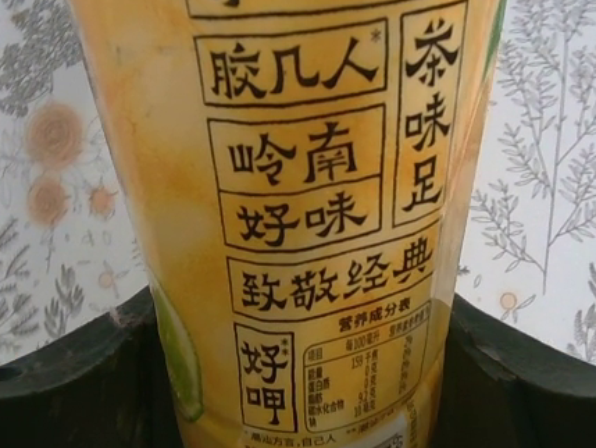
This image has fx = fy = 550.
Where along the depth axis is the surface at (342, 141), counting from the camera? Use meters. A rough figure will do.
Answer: about 0.06 m
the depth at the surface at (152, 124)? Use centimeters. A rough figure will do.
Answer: about 6 cm
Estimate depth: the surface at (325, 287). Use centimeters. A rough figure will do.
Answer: about 7 cm
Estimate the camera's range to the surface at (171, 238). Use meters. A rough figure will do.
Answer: about 0.07 m
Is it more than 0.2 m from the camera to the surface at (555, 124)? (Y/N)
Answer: Y
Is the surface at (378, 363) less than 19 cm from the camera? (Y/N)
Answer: Y
